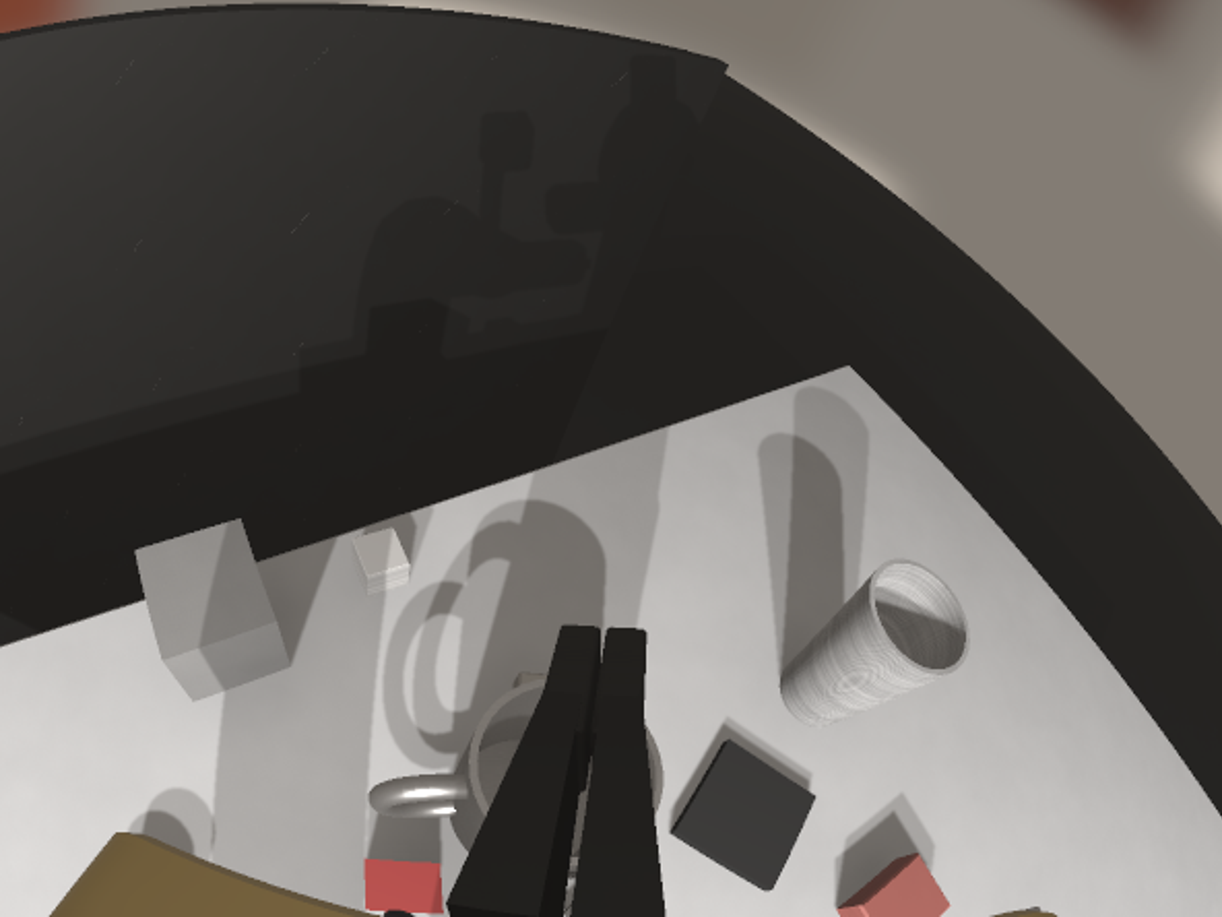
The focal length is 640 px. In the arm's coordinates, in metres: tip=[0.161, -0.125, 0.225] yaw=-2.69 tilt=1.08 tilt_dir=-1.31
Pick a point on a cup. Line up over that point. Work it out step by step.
Cup: pixel (865, 655)
Where the gripper would land, going straight down: (485, 797)
Gap right in the picture ≈ 0.164 m
Gap up in the picture ≈ 0.073 m
Picture right, in the arm's axes = (cos(yaw), sin(yaw)) = (cos(-2.69), sin(-2.69)) = (-0.900, -0.436)
Picture up, in the arm's axes = (-sin(yaw), cos(yaw)) = (0.436, -0.900)
Move = gap right * picture right + gap up * picture up = 0.164 * (-0.900, -0.436) + 0.073 * (0.436, -0.900) = (-0.116, -0.137) m
Goal = tip + move = (0.161, -0.125) + (-0.116, -0.137) = (0.045, -0.262) m
Distance to move = sqrt((-0.116)^2 + (-0.137)^2) = 0.180 m
Lined up before moving (within 0.02 m)? 0.180 >= 0.02, so no
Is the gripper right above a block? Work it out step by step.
Block: pixel (403, 887)
Where the gripper would land, going straight down: (485, 797)
Gap right in the picture ≈ -0.031 m
Gap up in the picture ≈ -0.053 m
Picture right, in the arm's axes = (cos(yaw), sin(yaw)) = (cos(-2.69), sin(-2.69)) = (-0.900, -0.436)
Picture up, in the arm's axes = (-sin(yaw), cos(yaw)) = (0.436, -0.900)
Move = gap right * picture right + gap up * picture up = -0.031 * (-0.900, -0.436) + (-0.053) * (0.436, -0.900) = (0.005, 0.061) m
Goal = tip + move = (0.161, -0.125) + (0.005, 0.061) = (0.166, -0.064) m
Distance to move = sqrt(0.005^2 + 0.061^2) = 0.061 m
Lined up (within 0.02 m)? 0.061 >= 0.02, so no
